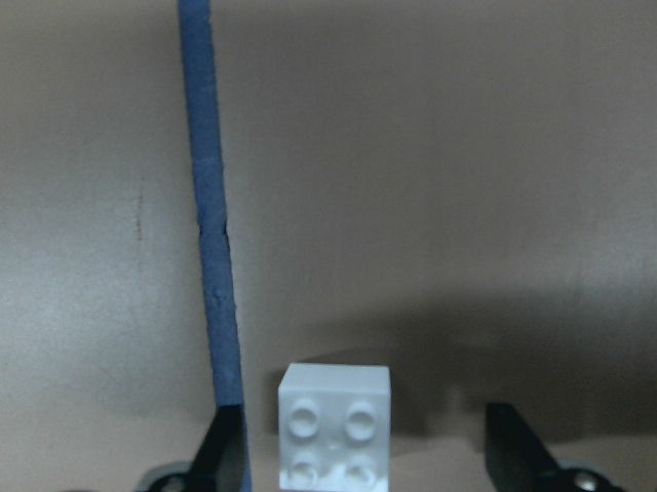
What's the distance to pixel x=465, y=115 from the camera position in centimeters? 14.9 cm
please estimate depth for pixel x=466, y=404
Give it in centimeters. 16.2 cm
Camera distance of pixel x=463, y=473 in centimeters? 16.6 cm
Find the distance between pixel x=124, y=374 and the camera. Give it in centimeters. 17.3 cm
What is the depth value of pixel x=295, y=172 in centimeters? 15.7 cm
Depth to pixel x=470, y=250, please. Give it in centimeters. 15.4 cm
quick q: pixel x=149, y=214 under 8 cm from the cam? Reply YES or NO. NO
